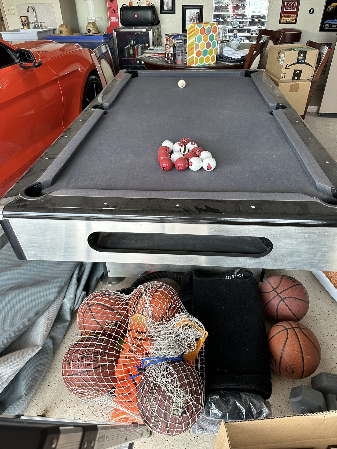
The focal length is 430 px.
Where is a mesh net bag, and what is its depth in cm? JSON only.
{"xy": [139, 358], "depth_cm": 157.5}
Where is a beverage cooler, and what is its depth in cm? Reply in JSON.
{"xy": [134, 45], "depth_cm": 460.2}
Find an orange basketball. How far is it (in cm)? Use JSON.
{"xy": [90, 367], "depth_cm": 158.7}
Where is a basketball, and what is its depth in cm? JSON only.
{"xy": [171, 406], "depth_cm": 147.7}
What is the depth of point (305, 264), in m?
1.61
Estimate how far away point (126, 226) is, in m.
1.57
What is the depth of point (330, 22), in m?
4.38
